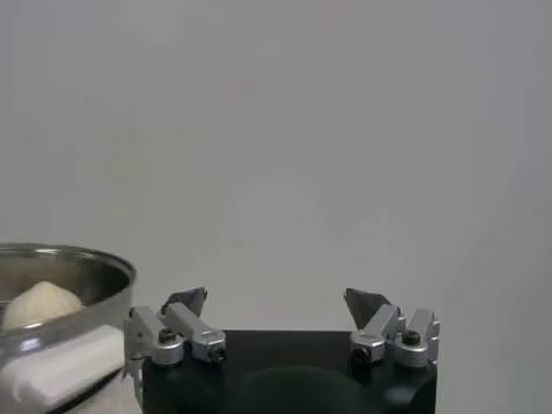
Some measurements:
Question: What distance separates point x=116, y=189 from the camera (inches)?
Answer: about 25 in

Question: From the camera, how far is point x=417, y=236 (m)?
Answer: about 0.50 m

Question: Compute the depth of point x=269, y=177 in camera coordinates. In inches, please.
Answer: about 22 in

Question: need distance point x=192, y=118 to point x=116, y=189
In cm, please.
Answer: about 19 cm

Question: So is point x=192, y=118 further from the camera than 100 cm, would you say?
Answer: no

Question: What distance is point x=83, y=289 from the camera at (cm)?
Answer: about 42 cm

